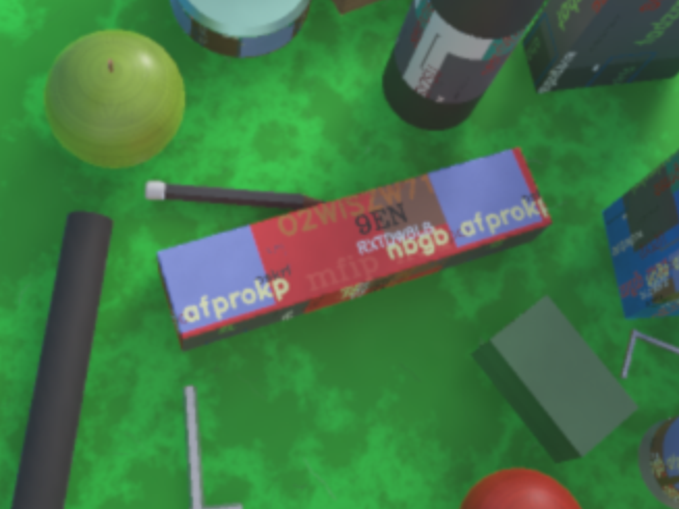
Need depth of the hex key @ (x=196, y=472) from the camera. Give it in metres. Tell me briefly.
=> It's about 0.514m away.
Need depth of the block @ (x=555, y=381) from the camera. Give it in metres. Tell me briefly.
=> It's about 0.522m away.
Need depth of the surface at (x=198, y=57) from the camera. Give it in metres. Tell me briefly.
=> It's about 0.585m away.
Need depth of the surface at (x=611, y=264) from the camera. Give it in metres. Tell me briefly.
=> It's about 0.587m away.
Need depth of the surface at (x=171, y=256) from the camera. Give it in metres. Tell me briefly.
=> It's about 0.513m away.
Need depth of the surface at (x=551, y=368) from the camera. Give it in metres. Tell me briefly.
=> It's about 0.523m away.
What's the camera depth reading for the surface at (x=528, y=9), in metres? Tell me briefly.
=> It's 0.464m away.
